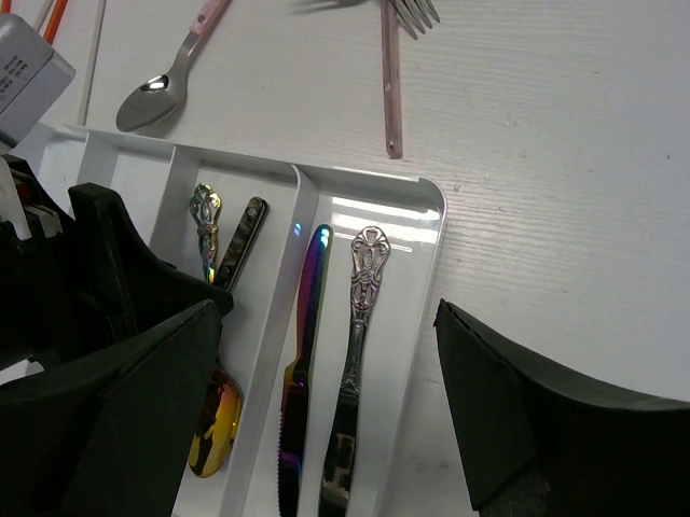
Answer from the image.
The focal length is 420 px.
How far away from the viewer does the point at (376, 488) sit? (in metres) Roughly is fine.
0.27 metres
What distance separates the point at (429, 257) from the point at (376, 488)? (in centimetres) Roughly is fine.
16 centimetres
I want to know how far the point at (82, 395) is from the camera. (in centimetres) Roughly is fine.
7 centimetres
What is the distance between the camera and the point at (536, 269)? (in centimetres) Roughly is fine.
27 centimetres
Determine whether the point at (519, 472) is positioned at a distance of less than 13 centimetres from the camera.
yes
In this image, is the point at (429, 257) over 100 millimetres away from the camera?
yes
